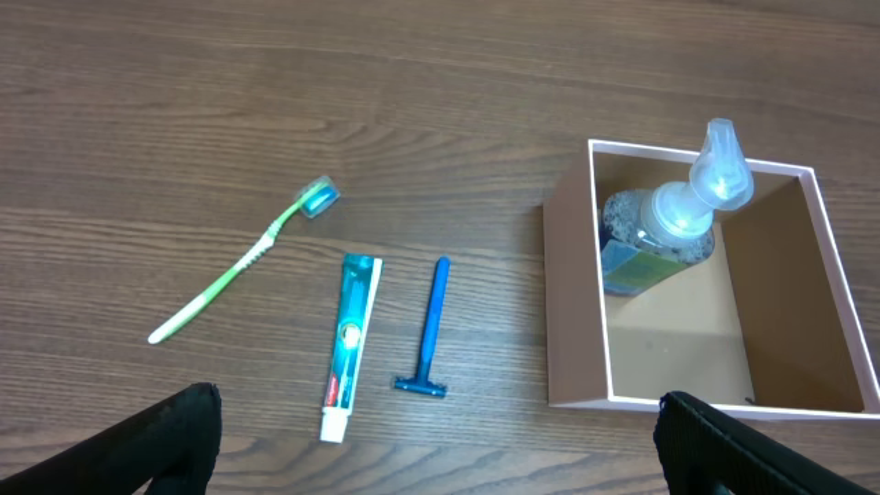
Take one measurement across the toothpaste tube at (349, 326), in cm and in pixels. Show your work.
Real size ≈ 14.3 cm
Opposite edges: (327, 440), (364, 256)
Size in the image = √((364 - 327)² + (440 - 256)²) = 188 px
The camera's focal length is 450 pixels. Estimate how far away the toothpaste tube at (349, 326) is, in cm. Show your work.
Depth = focal length × real size / size in the image = 450 × 14.3 / 188 = 34.2 cm
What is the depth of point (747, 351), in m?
0.393
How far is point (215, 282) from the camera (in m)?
0.352
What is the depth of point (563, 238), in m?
0.359
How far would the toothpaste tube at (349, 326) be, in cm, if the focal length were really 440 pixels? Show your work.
Depth = focal length × real size / size in the image = 440 × 14.3 / 188 = 33.5 cm
